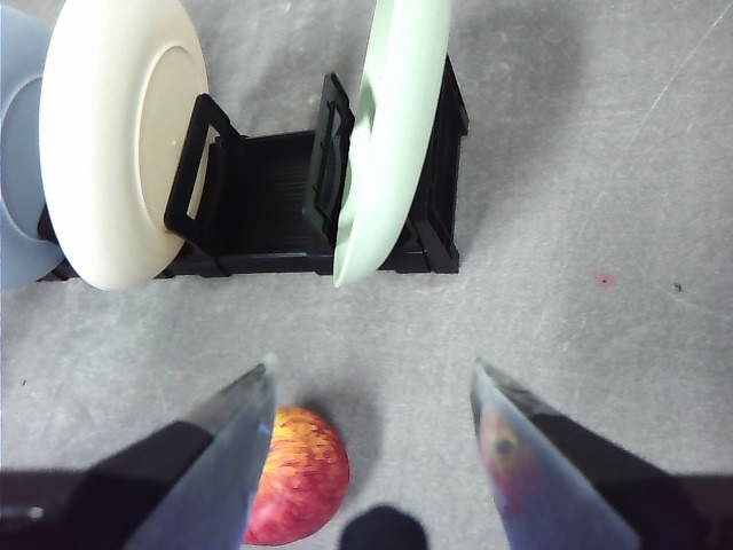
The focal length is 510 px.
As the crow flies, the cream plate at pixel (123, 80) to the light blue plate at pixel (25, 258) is 7.2 inches.
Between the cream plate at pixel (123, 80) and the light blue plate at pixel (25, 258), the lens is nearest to the cream plate.
